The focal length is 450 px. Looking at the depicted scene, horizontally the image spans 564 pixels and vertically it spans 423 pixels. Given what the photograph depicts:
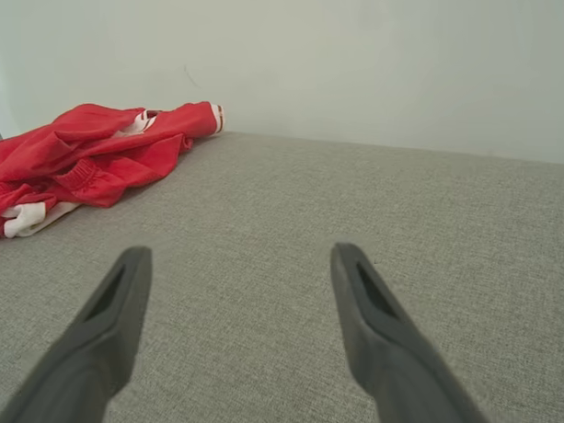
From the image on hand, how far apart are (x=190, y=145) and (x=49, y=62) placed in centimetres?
57.2

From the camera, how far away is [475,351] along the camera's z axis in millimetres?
208

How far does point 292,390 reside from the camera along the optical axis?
8.05 inches

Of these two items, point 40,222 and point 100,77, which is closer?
point 40,222

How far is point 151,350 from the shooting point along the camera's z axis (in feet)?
0.771

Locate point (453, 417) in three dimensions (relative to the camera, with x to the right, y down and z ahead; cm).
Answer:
(2.4, 3.0, 6.6)

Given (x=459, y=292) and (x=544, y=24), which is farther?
(x=544, y=24)

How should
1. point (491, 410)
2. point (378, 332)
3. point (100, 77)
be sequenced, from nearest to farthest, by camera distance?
point (378, 332) → point (491, 410) → point (100, 77)

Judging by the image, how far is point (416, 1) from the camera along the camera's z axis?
19.24 inches

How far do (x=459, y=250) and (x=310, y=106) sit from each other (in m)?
0.393

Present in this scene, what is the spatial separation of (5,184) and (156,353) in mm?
231

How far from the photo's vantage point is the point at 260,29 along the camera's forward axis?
0.597m

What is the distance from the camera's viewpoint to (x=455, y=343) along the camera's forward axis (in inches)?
8.38

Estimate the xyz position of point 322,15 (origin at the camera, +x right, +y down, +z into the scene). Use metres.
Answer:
(0.048, -0.237, 0.547)

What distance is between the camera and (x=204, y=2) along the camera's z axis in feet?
2.033

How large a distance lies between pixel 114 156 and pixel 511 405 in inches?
13.70

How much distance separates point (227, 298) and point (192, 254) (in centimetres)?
5.2

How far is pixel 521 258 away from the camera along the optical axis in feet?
0.838

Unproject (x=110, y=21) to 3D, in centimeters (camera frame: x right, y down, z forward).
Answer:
(-28.1, -31.2, 72.2)

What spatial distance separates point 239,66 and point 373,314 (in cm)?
60.4

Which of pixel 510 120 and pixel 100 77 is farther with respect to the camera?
pixel 100 77

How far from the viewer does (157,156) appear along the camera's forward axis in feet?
1.365

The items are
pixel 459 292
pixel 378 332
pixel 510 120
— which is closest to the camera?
pixel 378 332
